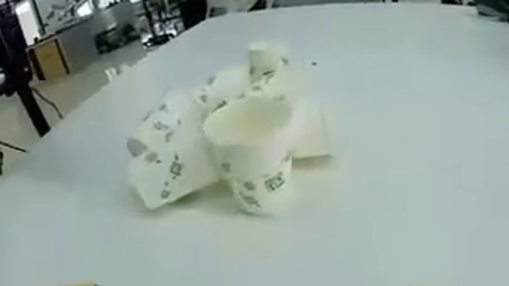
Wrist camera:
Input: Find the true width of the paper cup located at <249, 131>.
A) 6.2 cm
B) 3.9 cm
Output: A) 6.2 cm
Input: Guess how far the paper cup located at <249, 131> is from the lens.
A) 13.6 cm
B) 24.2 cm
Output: B) 24.2 cm
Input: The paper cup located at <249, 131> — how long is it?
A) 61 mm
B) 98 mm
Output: B) 98 mm
